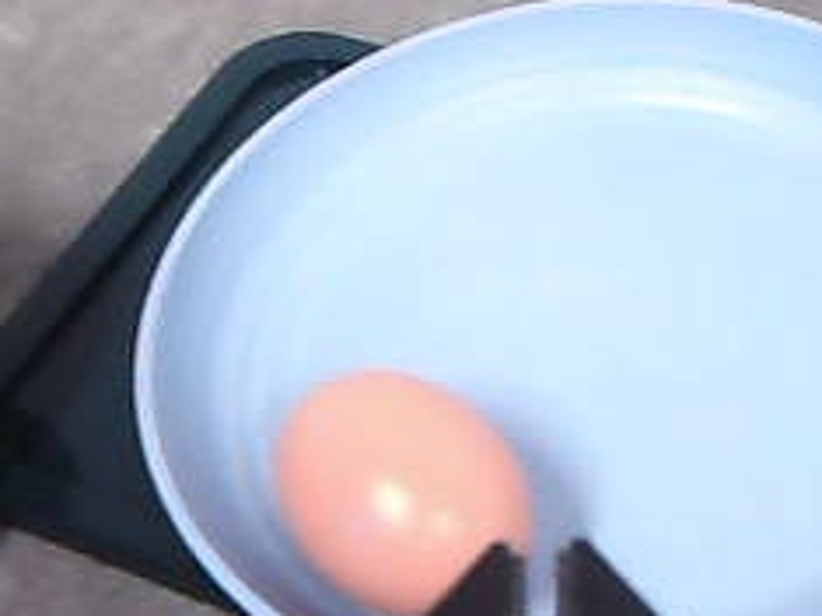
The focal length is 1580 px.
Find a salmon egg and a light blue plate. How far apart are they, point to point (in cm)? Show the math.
Salmon egg: pixel (400, 484), depth ≈ 29.6 cm
Light blue plate: pixel (739, 274), depth ≈ 36.8 cm
Difference across the image ≈ 8.2 cm
Depth difference = 36.8 − 29.6 = 7.2 cm
Total distance = √(difference across the image² + depth difference²) = √(8.2² + 7.2²) = 10.9 cm
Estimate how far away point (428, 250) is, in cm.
38.0
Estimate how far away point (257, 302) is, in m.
0.365
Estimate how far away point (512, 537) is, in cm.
30.0
